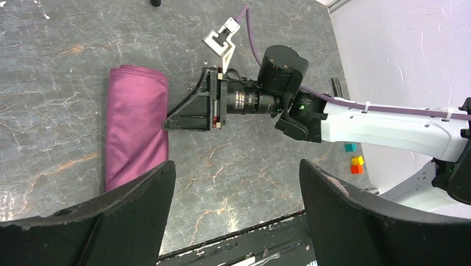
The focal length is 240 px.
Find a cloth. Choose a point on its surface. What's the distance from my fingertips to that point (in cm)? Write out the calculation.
Where the fingertips would meet: at (236, 163), depth ≈ 14.9 cm
Cloth: at (136, 141), depth ≈ 36.9 cm
Ahead = object depth − fingertip depth = 36.9 − 14.9 = 22.0 cm
Right of the fingertips ≈ -15.7 cm
Down from the fingertips ≈ -0.8 cm
Total distance = √(ahead² + right² + down²) = √(22.0² + (-15.7)² + (-0.8)²) = 27.0 cm
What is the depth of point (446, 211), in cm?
69.7
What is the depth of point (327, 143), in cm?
71.7
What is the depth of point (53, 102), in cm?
33.3
